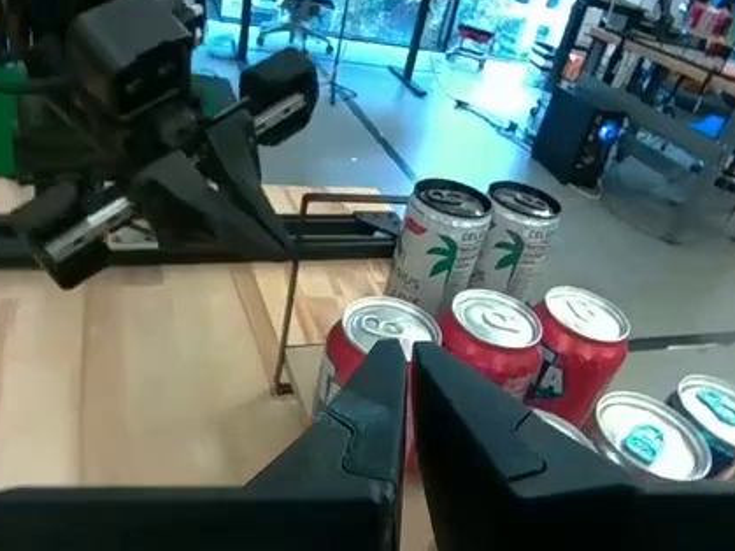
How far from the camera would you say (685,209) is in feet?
10.149

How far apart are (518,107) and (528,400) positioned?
165.04 inches

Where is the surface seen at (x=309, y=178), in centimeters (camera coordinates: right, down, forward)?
(-28.3, -47.7, 278.9)

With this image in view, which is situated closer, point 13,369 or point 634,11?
point 13,369

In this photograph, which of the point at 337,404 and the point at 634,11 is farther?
the point at 634,11

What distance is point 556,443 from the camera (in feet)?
0.220

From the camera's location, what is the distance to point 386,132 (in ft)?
11.805

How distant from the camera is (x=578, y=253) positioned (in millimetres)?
2722

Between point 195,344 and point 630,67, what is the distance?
3.837 meters

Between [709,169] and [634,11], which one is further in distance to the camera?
[634,11]

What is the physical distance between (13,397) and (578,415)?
40.3 cm

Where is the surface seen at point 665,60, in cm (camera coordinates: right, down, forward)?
(156.8, -113.0, 296.8)

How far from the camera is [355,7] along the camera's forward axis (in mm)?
4232

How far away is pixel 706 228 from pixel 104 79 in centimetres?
377.2

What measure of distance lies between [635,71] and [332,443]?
4078 millimetres

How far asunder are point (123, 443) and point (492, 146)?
3.642 meters

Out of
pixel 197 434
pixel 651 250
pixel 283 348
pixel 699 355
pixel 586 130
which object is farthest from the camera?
pixel 586 130

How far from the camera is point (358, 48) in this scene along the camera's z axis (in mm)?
4502

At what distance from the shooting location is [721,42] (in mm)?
3022

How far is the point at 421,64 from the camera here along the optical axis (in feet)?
15.551

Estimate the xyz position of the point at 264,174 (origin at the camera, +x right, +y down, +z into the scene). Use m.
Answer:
(-0.491, -0.479, 2.701)

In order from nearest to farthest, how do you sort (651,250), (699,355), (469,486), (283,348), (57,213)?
1. (469,486)
2. (57,213)
3. (283,348)
4. (699,355)
5. (651,250)

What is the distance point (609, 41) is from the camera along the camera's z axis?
3.439 metres
